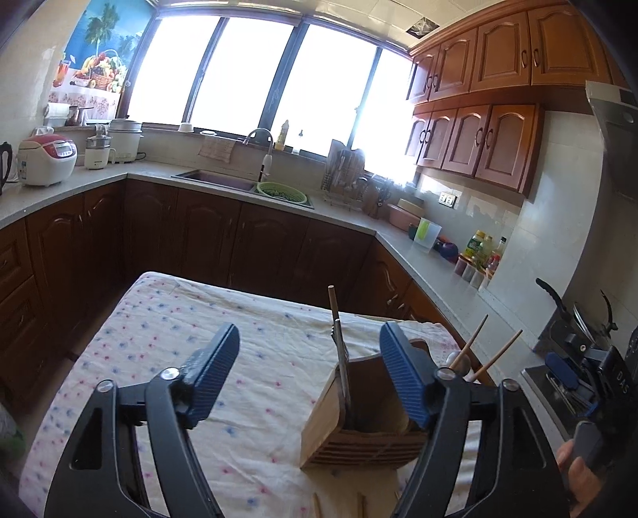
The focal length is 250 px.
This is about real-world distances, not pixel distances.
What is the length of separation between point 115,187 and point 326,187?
126.3 centimetres

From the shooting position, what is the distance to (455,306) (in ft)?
2.18

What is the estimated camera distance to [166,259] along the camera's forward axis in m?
1.26

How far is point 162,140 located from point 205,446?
1931 mm

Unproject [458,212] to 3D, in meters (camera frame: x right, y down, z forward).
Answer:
(0.979, -0.320, 1.352)

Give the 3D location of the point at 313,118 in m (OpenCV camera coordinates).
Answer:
(0.050, -1.095, 1.664)

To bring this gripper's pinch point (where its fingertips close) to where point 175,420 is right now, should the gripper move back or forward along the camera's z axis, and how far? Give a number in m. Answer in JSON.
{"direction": "back", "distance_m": 0.078}

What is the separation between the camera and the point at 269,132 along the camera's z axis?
1493 mm

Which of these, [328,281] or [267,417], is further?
[328,281]

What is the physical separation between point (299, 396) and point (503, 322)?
80.7 centimetres

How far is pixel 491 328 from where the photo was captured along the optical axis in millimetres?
591

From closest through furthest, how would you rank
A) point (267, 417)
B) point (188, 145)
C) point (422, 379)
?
point (422, 379)
point (267, 417)
point (188, 145)

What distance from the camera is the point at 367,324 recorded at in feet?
1.76

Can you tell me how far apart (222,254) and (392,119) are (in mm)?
1673

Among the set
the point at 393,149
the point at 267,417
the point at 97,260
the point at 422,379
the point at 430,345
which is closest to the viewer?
the point at 422,379

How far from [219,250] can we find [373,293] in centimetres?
82.7

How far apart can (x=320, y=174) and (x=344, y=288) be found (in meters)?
0.82

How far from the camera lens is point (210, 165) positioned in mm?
1551

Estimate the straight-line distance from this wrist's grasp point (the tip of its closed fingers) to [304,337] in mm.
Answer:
338

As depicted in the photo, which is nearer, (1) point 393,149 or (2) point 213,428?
(2) point 213,428

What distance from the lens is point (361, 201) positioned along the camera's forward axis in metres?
1.60

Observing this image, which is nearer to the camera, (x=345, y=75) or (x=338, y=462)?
(x=338, y=462)

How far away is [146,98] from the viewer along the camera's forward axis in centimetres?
139.8

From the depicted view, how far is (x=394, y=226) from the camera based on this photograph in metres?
1.59

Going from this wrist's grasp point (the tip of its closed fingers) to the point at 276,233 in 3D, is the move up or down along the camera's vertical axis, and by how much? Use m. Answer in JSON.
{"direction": "up", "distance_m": 0.181}

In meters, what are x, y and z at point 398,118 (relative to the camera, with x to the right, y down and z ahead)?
(0.753, -1.177, 1.683)

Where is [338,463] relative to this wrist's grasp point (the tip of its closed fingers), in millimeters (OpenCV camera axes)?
(36, 197, 80)
